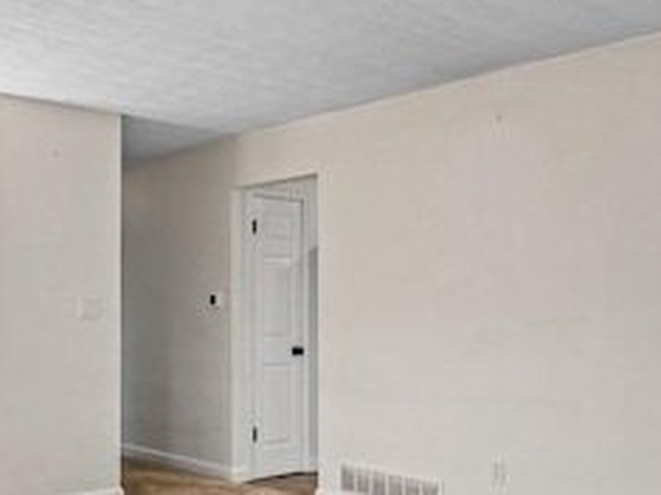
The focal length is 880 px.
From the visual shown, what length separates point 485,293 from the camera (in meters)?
4.64

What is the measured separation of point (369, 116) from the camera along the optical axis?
532 centimetres

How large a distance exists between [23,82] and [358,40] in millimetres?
1830

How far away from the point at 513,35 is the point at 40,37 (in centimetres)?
207

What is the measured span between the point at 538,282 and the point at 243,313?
2.51 m

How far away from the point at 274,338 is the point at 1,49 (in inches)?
120

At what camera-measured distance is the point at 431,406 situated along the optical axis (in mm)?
4857

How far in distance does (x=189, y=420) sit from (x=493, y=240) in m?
3.04

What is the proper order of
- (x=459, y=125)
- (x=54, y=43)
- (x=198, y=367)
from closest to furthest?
(x=54, y=43), (x=459, y=125), (x=198, y=367)

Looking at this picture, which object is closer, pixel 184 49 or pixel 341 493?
pixel 184 49

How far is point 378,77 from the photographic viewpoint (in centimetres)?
471

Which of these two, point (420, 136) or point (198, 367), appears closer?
point (420, 136)

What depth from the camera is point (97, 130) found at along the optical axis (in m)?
5.32

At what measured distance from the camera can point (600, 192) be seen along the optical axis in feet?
13.8

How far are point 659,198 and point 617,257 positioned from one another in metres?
0.32

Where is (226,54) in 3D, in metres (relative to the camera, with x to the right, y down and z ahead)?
(-0.49, -0.89, 4.22)

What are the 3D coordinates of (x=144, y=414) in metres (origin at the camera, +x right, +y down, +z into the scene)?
(-1.51, 1.37, 7.02)

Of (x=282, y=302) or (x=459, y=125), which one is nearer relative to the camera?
(x=459, y=125)

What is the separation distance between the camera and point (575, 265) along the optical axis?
4.26 metres

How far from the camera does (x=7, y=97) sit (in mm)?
4923

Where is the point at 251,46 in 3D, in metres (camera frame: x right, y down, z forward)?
(-0.36, -0.90, 4.09)

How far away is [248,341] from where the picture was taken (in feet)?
20.5

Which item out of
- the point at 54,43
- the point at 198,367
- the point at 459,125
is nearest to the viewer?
the point at 54,43
